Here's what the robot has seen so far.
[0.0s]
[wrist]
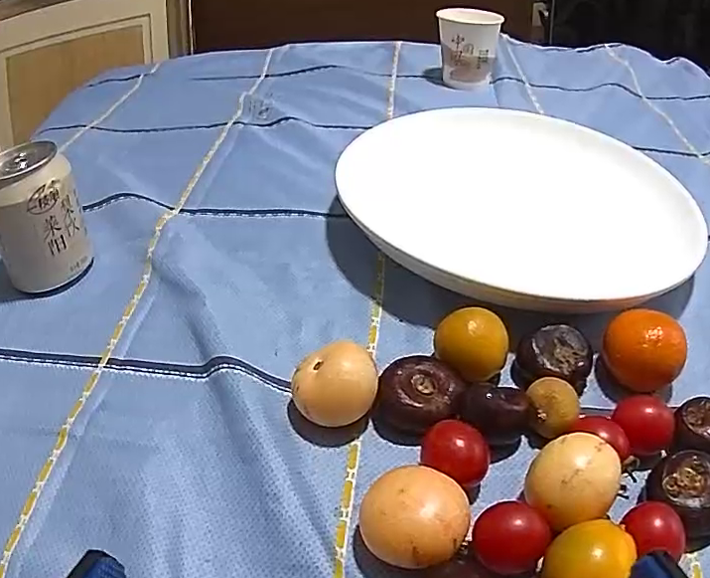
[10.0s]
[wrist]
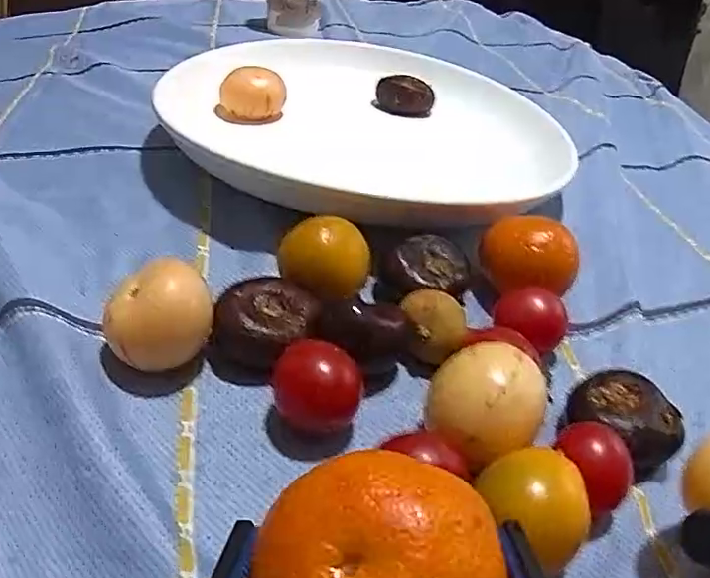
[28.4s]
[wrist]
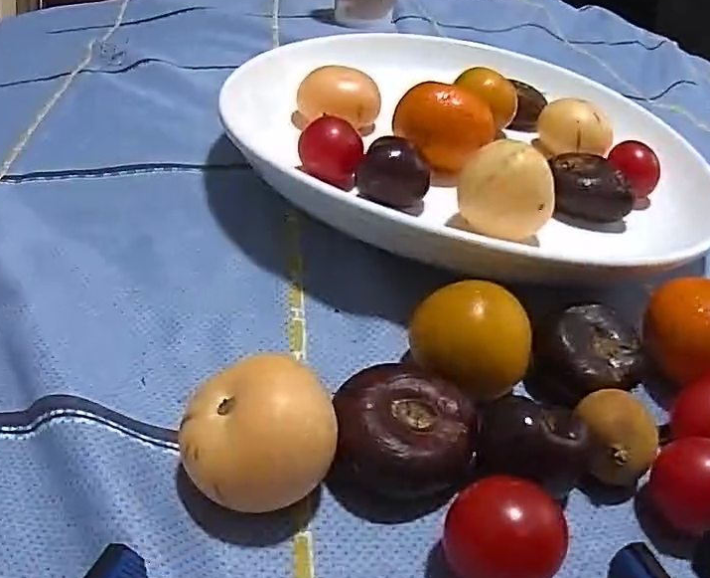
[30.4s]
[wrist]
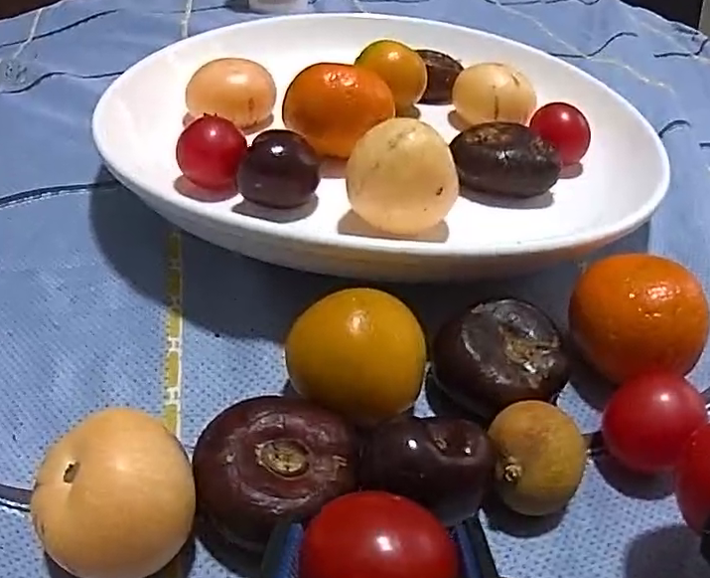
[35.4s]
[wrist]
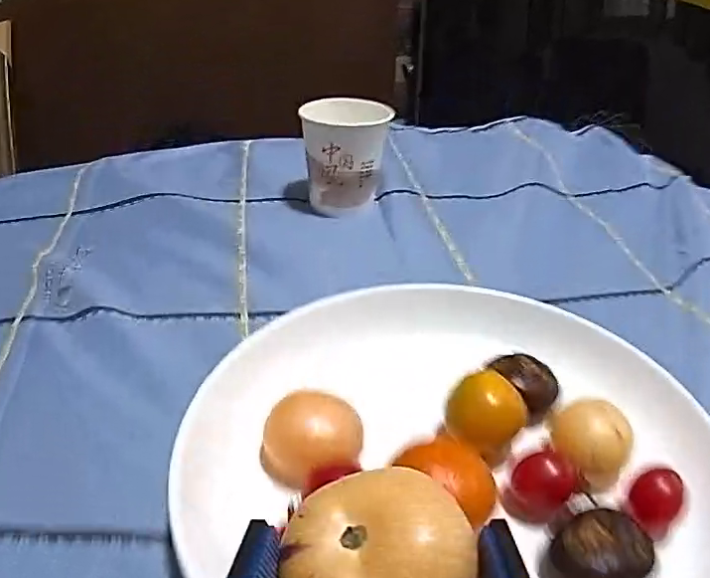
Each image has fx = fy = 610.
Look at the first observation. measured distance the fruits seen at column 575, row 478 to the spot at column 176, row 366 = 214 mm
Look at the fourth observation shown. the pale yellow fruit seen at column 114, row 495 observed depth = 116 mm
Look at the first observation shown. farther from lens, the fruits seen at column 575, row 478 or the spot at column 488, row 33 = the spot at column 488, row 33
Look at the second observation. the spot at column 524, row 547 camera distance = 99 mm
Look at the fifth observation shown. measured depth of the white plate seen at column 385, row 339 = 329 mm
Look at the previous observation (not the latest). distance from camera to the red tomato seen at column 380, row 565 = 98 mm
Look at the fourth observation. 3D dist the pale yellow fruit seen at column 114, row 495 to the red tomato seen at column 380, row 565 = 59 mm
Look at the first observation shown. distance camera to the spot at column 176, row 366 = 323 mm
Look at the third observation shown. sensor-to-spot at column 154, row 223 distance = 256 mm
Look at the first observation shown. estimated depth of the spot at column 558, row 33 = 1351 mm
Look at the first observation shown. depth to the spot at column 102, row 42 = 1341 mm
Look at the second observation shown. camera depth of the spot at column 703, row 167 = 465 mm
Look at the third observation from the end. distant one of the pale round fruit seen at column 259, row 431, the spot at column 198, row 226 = the spot at column 198, row 226
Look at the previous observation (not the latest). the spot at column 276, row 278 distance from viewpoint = 216 mm
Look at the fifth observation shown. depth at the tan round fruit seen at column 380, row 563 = 104 mm
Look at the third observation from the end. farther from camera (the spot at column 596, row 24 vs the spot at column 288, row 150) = the spot at column 596, row 24
